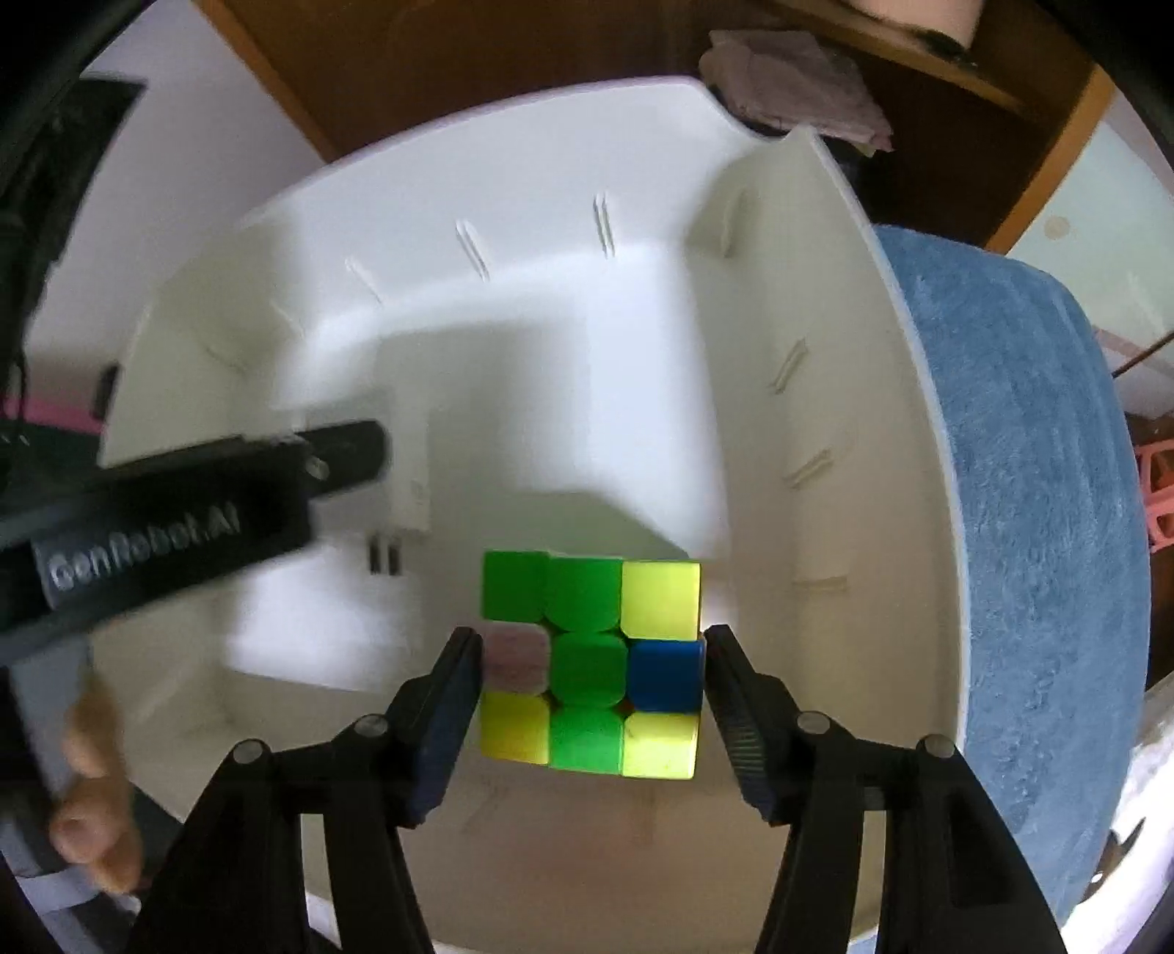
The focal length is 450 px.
Q: From the camera's point of view, is the colourful puzzle cube or the white plug adapter farther away?
A: the white plug adapter
Q: What gripper opening do I need for the colourful puzzle cube?
A: about 18mm
Q: I need the actual distance from the colourful puzzle cube @ [588, 661] to the white plastic bin @ [830, 309], not the on-screen one.
A: about 109mm
